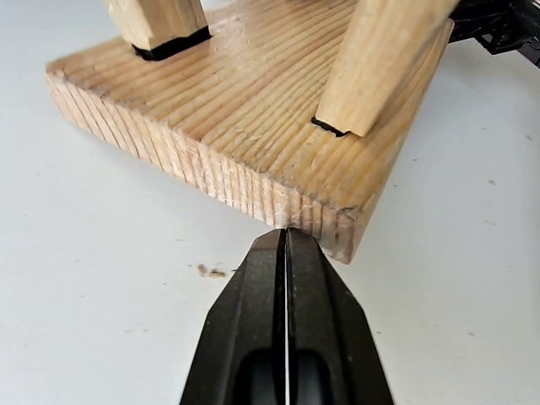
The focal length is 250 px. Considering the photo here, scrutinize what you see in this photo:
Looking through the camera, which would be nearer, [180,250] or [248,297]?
[248,297]

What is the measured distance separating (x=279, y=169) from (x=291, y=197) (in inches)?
0.43

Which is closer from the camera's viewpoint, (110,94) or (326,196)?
(326,196)

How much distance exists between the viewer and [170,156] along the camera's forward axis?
115 millimetres

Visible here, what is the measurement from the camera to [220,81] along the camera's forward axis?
122 millimetres

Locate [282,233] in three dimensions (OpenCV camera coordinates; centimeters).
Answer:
(0.1, 0.5, 8.8)

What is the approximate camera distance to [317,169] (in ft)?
0.30

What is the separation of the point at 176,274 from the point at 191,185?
0.138 ft

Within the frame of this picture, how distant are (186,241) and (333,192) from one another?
2.69 inches

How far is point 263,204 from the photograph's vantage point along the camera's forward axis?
0.333 feet

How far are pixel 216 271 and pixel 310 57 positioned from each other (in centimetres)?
12.5

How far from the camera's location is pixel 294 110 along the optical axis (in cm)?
11.0

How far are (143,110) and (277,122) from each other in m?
0.06

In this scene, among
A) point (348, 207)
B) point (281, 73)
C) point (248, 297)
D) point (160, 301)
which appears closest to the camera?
point (248, 297)

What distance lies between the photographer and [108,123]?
0.394 feet

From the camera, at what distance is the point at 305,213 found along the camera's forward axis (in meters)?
0.09

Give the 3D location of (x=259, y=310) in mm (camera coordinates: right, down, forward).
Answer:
(-5, 21, 59)

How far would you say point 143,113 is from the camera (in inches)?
4.23

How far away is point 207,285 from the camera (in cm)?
10.9

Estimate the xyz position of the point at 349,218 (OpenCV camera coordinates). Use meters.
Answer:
(0.023, 0.000, 0.082)

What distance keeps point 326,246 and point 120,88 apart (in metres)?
0.11

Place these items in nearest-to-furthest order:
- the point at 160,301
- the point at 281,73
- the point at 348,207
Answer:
the point at 348,207
the point at 160,301
the point at 281,73

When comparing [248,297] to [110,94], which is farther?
[110,94]
